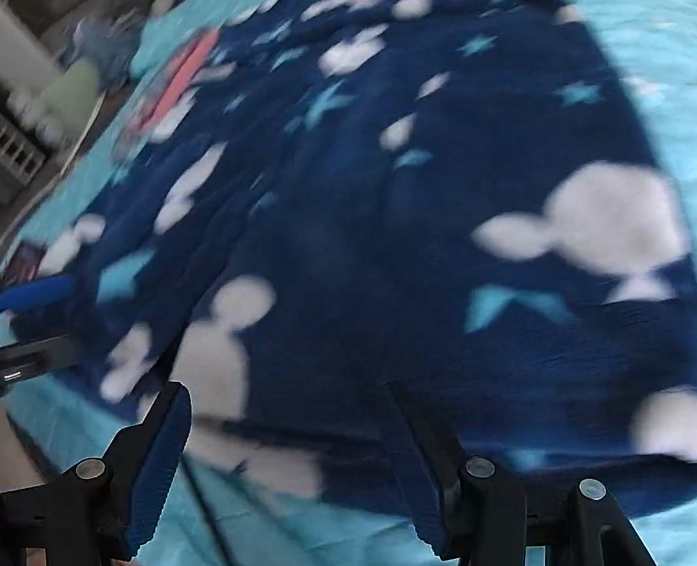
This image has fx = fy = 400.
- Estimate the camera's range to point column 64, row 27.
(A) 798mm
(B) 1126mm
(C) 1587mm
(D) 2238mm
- (D) 2238mm
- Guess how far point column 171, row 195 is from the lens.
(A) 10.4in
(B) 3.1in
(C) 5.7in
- (A) 10.4in
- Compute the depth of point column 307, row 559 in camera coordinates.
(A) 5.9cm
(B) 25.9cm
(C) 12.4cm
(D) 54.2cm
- (C) 12.4cm
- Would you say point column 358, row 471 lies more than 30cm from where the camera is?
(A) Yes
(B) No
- (B) No
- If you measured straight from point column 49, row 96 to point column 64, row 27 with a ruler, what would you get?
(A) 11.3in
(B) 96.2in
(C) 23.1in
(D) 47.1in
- (B) 96.2in
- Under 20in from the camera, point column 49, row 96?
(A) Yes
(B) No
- (B) No
